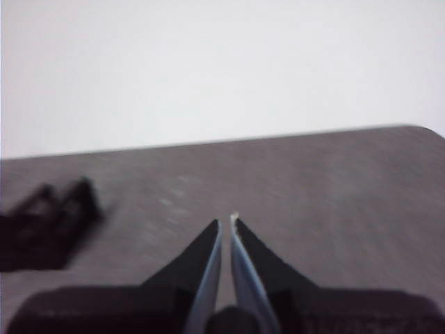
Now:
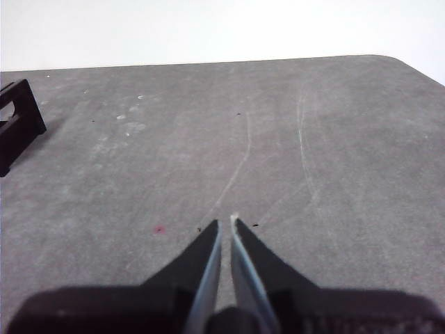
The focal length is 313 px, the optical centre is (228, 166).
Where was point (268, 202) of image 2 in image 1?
hidden
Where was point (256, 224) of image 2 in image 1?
hidden
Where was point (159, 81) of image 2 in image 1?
[200, 161]
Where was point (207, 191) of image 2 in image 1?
hidden
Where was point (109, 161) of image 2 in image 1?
[155, 251]
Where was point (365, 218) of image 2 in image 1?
hidden
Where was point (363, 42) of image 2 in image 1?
[393, 115]
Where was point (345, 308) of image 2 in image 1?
on the gripper
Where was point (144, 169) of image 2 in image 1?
hidden
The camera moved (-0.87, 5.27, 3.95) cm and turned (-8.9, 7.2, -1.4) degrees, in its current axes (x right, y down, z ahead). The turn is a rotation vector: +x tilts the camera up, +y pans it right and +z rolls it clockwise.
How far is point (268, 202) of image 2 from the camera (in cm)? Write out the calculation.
In image 1: hidden, so can't triangulate
Depth by eye ≈ 31.9 cm
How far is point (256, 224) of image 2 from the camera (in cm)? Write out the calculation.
In image 1: hidden, so can't triangulate
Depth by eye ≈ 29.4 cm
